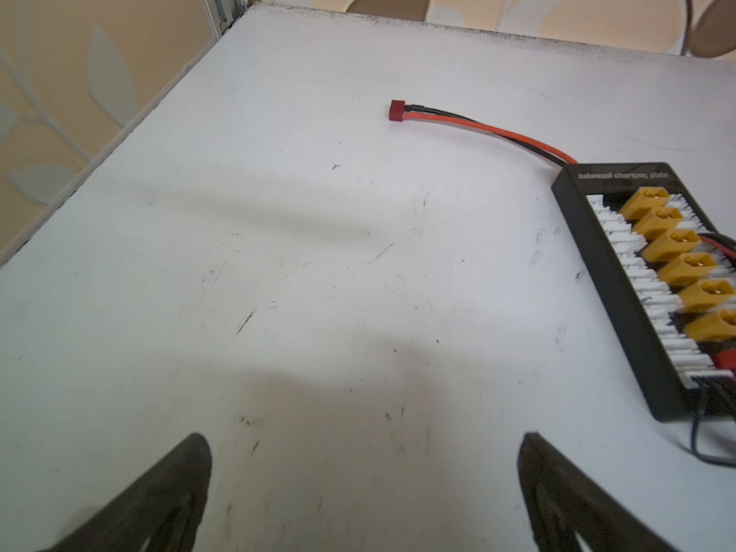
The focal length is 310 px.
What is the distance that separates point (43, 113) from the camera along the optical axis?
0.773 ft

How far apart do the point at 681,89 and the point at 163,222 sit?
16.88 inches

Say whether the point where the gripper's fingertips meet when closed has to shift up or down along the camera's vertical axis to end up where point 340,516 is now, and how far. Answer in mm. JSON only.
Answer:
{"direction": "down", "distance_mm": 36}

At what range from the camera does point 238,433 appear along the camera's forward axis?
13.2 cm

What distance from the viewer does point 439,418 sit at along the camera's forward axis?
13.7cm

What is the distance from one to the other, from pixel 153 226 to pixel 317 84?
0.174 meters

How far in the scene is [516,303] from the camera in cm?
16.6

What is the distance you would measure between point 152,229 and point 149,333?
2.59 inches

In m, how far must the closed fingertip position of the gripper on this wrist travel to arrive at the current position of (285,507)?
0.052

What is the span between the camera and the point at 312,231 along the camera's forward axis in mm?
187

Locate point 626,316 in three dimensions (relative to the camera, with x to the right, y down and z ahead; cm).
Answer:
(12.7, 1.8, 15.2)

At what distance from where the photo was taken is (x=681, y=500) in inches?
4.86

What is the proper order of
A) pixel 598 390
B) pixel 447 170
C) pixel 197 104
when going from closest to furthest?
1. pixel 598 390
2. pixel 447 170
3. pixel 197 104

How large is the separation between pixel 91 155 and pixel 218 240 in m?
0.202

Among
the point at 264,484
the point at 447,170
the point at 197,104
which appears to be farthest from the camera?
the point at 197,104

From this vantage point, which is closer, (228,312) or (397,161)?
(228,312)

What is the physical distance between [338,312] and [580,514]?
0.116 meters

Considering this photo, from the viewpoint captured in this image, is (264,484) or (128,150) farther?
(128,150)

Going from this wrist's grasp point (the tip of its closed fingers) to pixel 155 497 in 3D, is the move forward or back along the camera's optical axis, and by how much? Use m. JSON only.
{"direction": "back", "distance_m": 0.024}

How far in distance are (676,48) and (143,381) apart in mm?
539

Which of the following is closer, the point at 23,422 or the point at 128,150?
the point at 23,422

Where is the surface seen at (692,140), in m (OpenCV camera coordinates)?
(0.250, -0.098, 0.238)

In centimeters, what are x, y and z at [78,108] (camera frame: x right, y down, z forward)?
(-24.5, -13.2, 25.8)

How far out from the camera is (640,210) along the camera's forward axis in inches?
6.98

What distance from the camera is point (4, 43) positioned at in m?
0.208

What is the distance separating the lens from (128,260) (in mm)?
174

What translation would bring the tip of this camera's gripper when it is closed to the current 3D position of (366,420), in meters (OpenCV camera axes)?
(0.001, 0.009, 0.042)
